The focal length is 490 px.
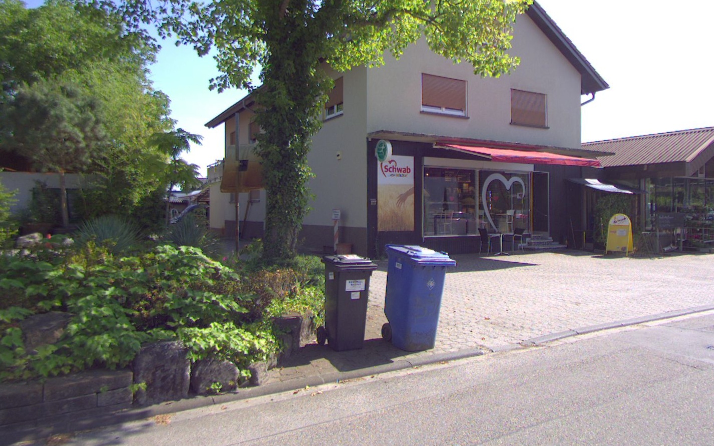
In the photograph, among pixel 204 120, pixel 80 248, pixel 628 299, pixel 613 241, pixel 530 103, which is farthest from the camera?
pixel 204 120

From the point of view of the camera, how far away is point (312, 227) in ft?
59.6

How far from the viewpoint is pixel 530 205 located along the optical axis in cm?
1943

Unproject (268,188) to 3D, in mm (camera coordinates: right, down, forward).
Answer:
(-1501, -555, 8285)

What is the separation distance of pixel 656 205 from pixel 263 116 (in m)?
18.2

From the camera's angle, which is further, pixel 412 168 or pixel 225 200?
pixel 225 200

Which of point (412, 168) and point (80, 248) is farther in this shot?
point (412, 168)

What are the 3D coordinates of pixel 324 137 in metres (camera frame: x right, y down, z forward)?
(-1.14, -2.87, 17.09)

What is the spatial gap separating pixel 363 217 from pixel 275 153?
7.04 metres

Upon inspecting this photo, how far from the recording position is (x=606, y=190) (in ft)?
59.3

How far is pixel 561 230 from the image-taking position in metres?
19.1

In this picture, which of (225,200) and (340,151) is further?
(225,200)

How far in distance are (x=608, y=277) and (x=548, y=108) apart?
922 cm

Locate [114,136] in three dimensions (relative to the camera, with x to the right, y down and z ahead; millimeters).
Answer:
(-8895, -3053, 17984)

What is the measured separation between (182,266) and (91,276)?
0.95m

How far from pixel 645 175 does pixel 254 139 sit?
16714mm

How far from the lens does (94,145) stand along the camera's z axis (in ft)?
59.1

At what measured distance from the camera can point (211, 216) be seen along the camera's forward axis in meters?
31.7

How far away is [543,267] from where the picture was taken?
12.9 meters

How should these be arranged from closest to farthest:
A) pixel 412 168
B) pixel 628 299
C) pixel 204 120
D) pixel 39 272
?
pixel 39 272 < pixel 628 299 < pixel 412 168 < pixel 204 120

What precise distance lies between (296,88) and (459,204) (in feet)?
44.0

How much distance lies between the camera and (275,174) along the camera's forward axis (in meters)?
8.15

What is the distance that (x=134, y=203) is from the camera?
60.2 ft
